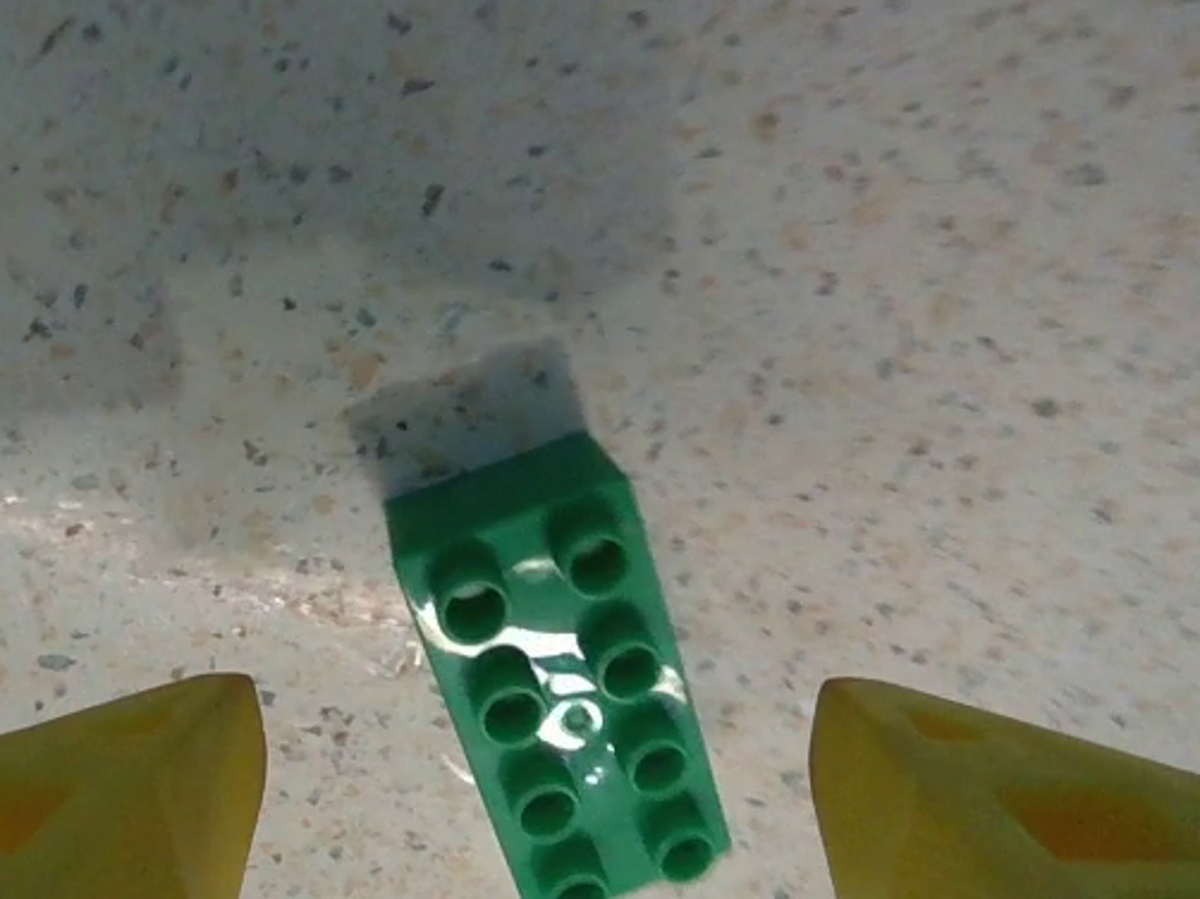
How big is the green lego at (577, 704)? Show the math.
Real size ~ 6.5 cm
Endpoints: (491, 466), (642, 884)
Size in pixels = sqrt((642 - 491)**2 + (884 - 466)**2) = 444 px
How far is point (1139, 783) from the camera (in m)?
0.068
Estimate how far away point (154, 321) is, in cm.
11.9
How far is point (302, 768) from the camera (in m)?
0.139
